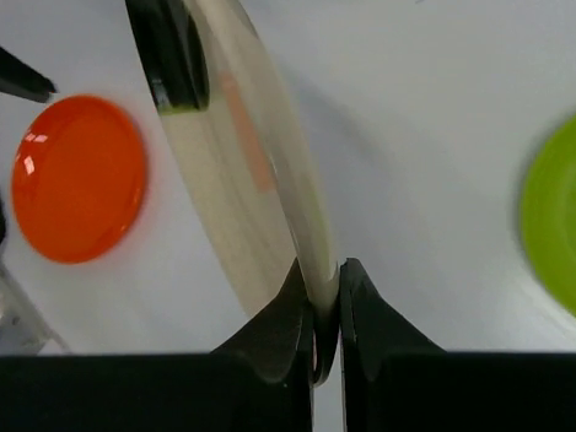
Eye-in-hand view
- From where the camera sits, does the surface at 157,306 lie nearer than the surface at 189,144? Return a boolean.
- False
- Estimate the distance that separates the surface at 280,66 and the surface at 231,32. (Unit: centimetres)
- ~29.0 cm
- Distance of the surface at 547,317 from the lens? (Unit: centimetres)
- ~29.1 cm
- What's the z-distance of the surface at 122,349 from the camera? (Unit: centimetres)
- ~43.1 cm
- Please tell me the depth of the surface at 439,242 as seen from the camera. (Unit: centimetres)
- ~32.3 cm
- closest to cam between the surface at 231,32 and the surface at 280,66?
- The surface at 231,32
- Give the 3D distance separating the surface at 122,349 and the surface at 157,306. (Unit: centimetres)
- ~5.2 cm
